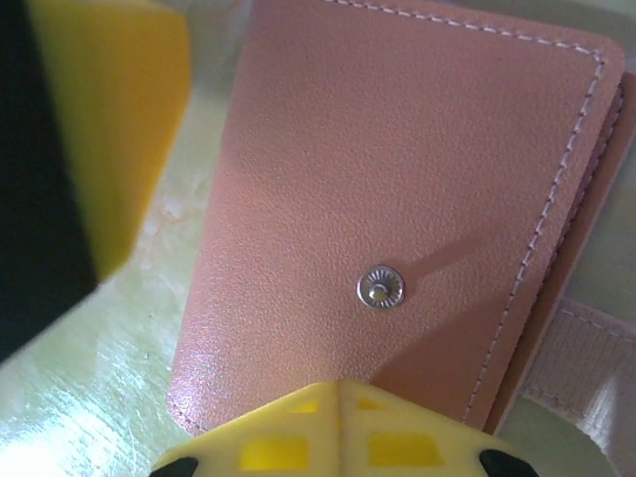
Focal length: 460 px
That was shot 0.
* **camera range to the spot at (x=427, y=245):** 3 inches.
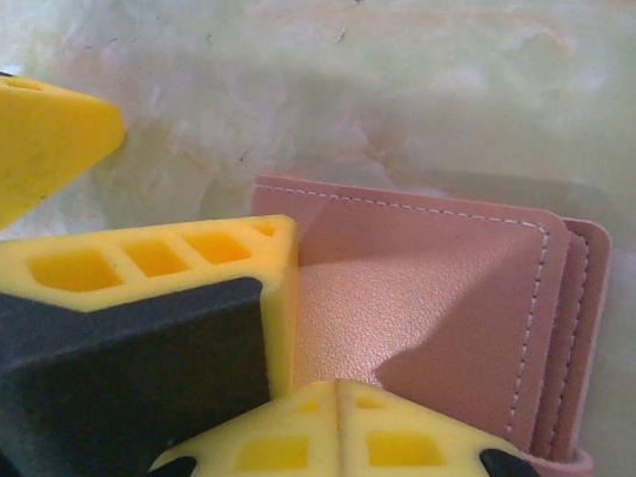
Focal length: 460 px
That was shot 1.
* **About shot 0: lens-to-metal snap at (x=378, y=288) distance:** 3 inches.
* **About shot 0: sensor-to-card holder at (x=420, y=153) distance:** 3 inches.
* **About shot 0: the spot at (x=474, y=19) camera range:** 3 inches.
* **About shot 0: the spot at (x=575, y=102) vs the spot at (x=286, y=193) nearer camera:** The spot at (x=575, y=102).
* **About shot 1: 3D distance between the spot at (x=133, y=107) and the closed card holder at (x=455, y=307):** 5 inches.
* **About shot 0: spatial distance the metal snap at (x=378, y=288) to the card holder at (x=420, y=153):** 1 inch.
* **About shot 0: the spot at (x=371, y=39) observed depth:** 3 inches.
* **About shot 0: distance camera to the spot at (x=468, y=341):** 3 inches.
